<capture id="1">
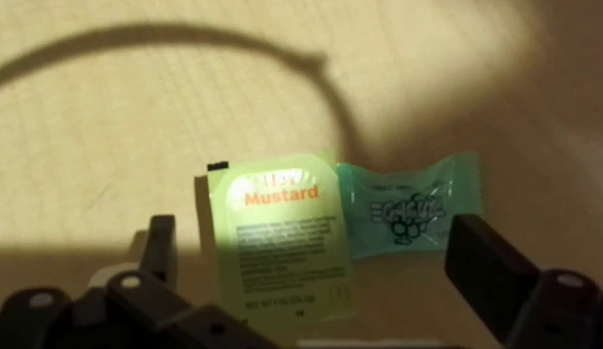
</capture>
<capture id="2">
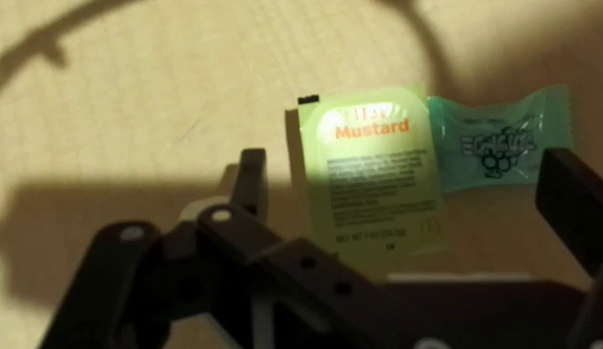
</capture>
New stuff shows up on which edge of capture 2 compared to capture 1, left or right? Left.
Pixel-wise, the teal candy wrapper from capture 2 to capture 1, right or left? Left.
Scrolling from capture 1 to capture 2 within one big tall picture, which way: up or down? Down.
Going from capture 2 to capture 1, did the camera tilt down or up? Up.
